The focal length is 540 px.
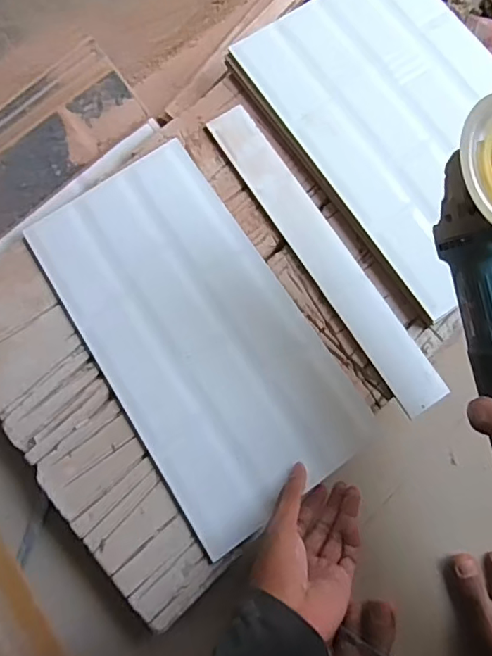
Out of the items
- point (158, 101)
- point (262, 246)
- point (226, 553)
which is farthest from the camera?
point (158, 101)

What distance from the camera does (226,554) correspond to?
0.528 m

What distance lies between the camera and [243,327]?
0.564 metres

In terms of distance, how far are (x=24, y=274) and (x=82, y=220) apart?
0.272 feet

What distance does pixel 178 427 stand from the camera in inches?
21.76

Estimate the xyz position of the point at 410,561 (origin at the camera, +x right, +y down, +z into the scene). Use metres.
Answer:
(0.177, 0.238, 0.577)

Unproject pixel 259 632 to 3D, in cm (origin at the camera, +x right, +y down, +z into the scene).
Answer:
(1.5, 21.5, 42.2)

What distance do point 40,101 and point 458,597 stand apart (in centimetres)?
68.8

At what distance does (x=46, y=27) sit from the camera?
1.868 feet

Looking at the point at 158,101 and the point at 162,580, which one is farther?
the point at 158,101

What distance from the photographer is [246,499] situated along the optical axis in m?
0.530

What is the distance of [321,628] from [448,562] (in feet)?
0.676

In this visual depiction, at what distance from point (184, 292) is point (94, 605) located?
0.338m

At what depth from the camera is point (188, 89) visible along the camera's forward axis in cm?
68.7

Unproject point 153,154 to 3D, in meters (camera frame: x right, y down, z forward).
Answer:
(-0.100, -0.200, 0.605)

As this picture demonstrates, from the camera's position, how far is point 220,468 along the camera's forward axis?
0.540m

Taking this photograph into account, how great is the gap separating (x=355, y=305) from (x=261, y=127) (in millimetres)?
237

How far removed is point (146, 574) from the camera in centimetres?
54.6

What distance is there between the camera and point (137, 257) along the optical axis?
1.938 feet

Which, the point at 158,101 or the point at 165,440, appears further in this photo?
the point at 158,101

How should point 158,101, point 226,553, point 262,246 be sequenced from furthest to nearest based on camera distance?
point 158,101 > point 262,246 > point 226,553

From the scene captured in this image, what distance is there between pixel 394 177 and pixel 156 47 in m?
0.372
